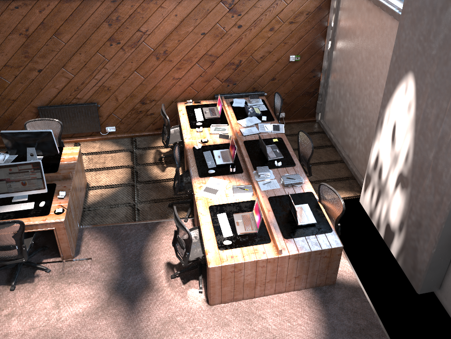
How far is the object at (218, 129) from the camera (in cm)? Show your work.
Opposite edges: (210, 129), (228, 129)
Physical size ≈ 31.5 cm
Size in pixels = 228 − 210 = 18 px
Focal length ≈ 460 px
Depth = focal length × physical size / size in pixels = 460 × 31.5 / 18 = 805.0 cm
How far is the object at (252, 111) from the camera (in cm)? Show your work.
Opposite edges: (245, 111), (260, 111)
Physical size ≈ 29.1 cm
Size in pixels = 260 − 245 = 15 px
Depth = focal length × physical size / size in pixels = 460 × 29.1 / 15 = 892.4 cm
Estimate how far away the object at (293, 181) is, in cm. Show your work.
Opposite edges: (281, 180), (303, 179)
Physical size ≈ 34.1 cm
Size in pixels = √((303 − 281)² + (180 − 179)²) = 22 px
Depth = focal length × physical size / size in pixels = 460 × 34.1 / 22 = 713.0 cm
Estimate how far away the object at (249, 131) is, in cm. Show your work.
Opposite edges: (241, 132), (257, 129)
Physical size ≈ 29.8 cm
Size in pixels = √((257 − 241)² + (132 − 129)²) = 16 px
Depth = focal length × physical size / size in pixels = 460 × 29.8 / 16 = 856.8 cm
